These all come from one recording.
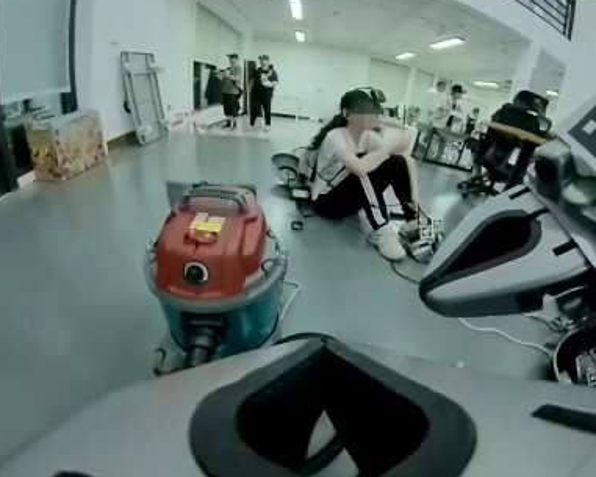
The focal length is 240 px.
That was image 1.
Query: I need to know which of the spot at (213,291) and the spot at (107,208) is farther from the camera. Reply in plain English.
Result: That would be the spot at (107,208).
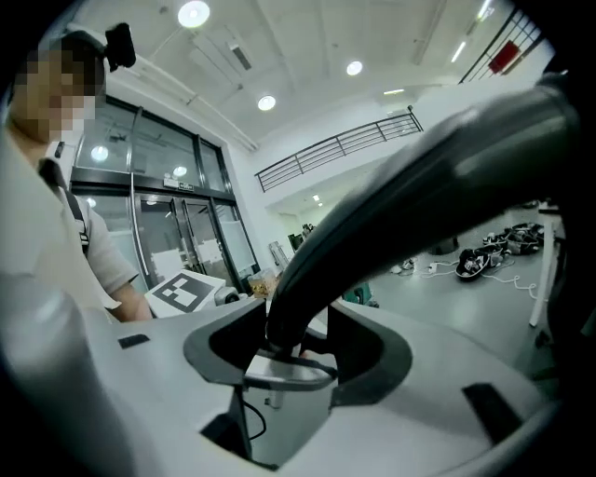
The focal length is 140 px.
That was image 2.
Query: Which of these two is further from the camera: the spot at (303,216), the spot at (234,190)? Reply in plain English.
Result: The farther one is the spot at (303,216).
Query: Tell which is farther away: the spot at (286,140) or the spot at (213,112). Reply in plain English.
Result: The spot at (286,140).
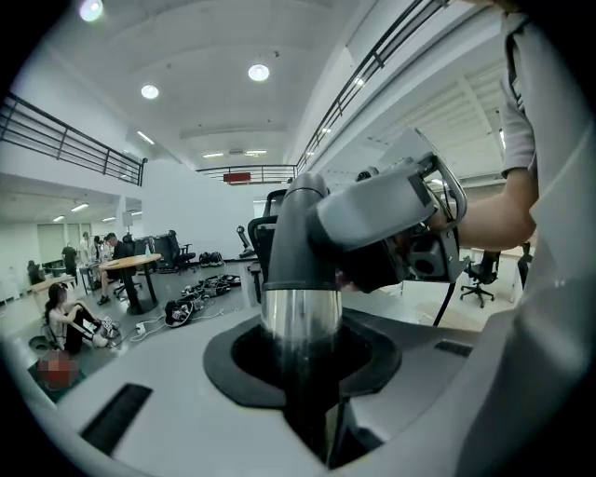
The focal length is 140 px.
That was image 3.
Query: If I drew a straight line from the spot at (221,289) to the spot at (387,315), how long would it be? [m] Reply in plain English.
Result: Somewhere around 2.390 metres.
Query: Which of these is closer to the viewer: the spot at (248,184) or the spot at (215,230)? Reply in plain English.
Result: the spot at (215,230)
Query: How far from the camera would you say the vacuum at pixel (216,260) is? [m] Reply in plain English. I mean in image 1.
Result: Its depth is about 0.411 metres.
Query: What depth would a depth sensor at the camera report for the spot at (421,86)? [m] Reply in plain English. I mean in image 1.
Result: The spot at (421,86) sits about 5.605 metres away.
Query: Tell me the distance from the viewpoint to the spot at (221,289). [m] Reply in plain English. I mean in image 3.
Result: The depth is 2.071 metres.
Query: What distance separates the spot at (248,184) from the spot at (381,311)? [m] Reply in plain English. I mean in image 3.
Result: The distance is about 6.358 metres.
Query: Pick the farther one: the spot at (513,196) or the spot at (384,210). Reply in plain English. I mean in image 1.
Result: The spot at (384,210) is deeper.
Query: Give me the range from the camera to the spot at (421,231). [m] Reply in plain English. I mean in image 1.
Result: Roughly 1.137 metres.
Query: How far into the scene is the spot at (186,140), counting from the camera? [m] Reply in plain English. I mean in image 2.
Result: About 2.737 metres from the camera.
